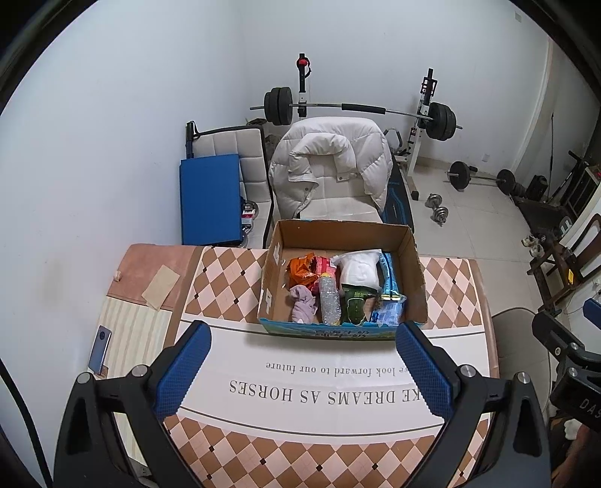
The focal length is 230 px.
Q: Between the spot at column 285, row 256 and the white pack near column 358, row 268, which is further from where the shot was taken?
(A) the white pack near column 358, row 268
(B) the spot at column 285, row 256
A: (B) the spot at column 285, row 256
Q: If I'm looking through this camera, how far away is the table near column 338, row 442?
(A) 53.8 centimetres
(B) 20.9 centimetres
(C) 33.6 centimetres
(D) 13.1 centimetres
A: (C) 33.6 centimetres
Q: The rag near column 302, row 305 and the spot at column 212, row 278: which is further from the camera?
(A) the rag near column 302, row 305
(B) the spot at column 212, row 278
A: (B) the spot at column 212, row 278
